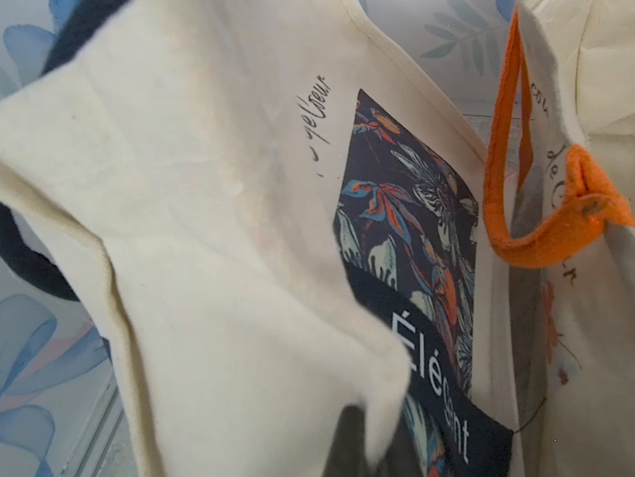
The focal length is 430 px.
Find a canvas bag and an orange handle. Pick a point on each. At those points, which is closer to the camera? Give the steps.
Canvas bag: at (171, 157), depth ≈ 8.9 cm
Orange handle: at (594, 203), depth ≈ 14.5 cm
Depths: 8.9 < 14.5
Closer: canvas bag
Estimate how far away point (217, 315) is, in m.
0.11
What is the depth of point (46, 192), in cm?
10.4
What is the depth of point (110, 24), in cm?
7.2
